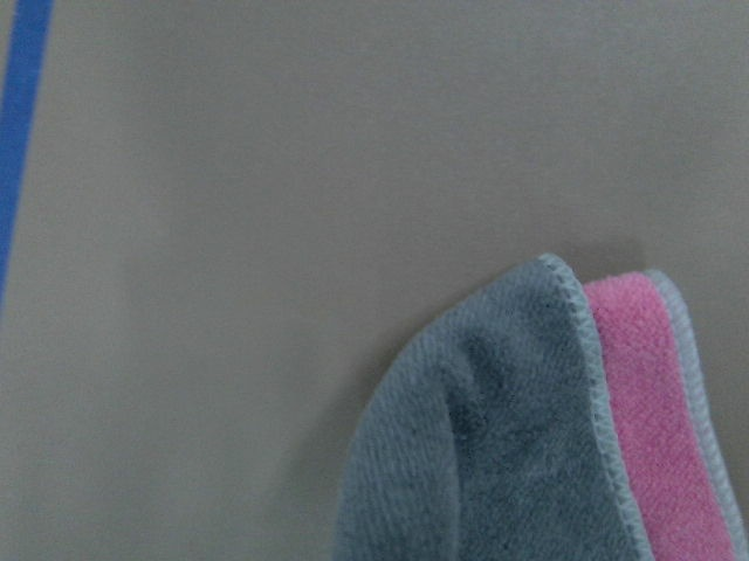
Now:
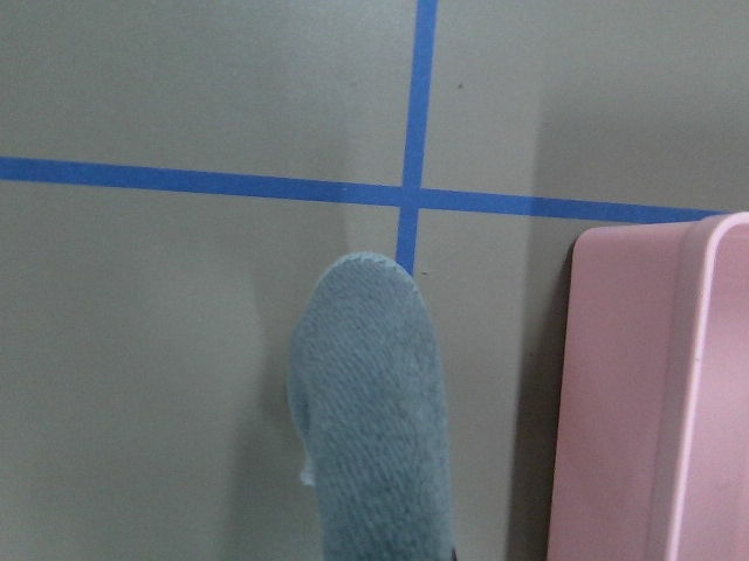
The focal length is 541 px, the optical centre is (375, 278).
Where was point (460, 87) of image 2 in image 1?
out of view
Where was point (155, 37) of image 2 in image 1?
out of view
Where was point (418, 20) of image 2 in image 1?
out of view
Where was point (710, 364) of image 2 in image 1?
out of view
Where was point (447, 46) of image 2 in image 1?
out of view
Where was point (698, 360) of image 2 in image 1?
out of view
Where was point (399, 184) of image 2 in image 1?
out of view
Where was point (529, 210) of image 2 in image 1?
out of view
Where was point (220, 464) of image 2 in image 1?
out of view
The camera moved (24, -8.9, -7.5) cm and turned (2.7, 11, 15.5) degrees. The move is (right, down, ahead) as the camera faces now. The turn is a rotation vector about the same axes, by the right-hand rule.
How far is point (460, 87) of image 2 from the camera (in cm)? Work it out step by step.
Match in image 1: out of view, so can't triangulate
Depth ≈ 27.3 cm
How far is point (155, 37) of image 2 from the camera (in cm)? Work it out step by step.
Match in image 1: out of view, so can't triangulate
Depth ≈ 24.2 cm
